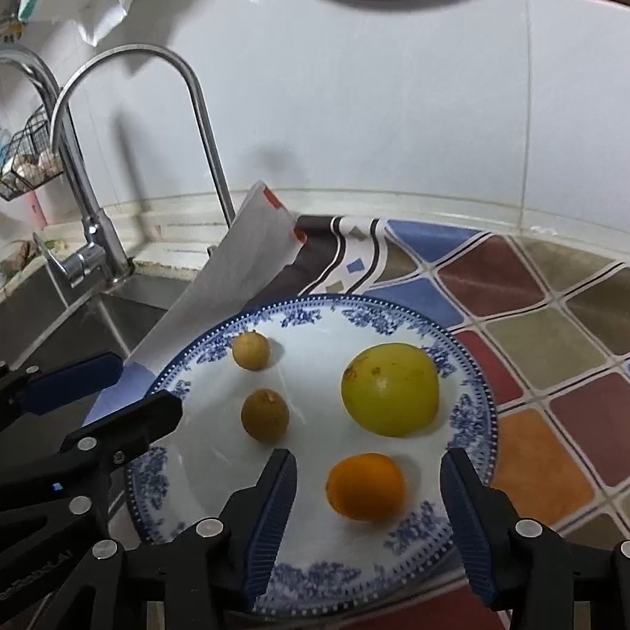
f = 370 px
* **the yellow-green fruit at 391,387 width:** 0.047 metres
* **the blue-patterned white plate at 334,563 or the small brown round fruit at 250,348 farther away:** the small brown round fruit
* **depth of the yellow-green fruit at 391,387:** 0.170 metres
